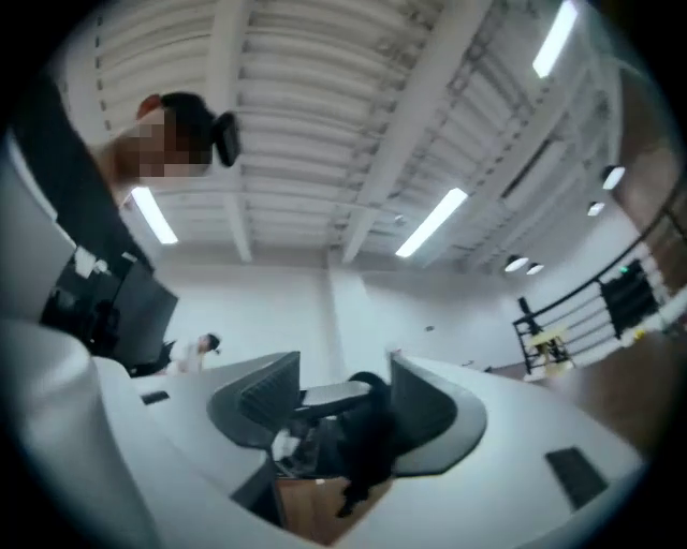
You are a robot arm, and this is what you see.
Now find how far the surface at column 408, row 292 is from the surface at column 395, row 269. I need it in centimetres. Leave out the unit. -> 54
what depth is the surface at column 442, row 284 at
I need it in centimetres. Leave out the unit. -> 353
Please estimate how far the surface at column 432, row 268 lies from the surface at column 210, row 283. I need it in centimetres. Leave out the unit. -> 457
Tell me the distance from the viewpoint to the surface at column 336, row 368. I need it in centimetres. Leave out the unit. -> 207
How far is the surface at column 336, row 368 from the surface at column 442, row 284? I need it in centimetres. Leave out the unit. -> 307
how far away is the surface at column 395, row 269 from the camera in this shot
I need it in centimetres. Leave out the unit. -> 331
